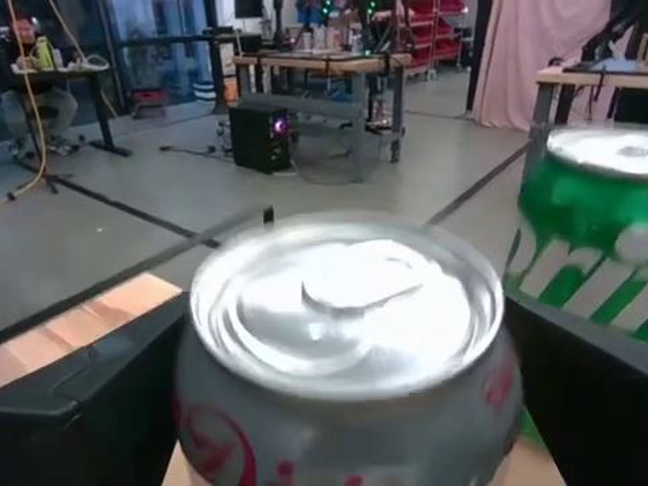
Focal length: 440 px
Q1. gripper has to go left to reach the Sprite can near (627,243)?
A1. no

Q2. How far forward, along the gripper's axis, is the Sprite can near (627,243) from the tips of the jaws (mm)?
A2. About 24 mm.

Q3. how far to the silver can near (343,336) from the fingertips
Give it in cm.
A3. The silver can near (343,336) is 3.5 cm away.

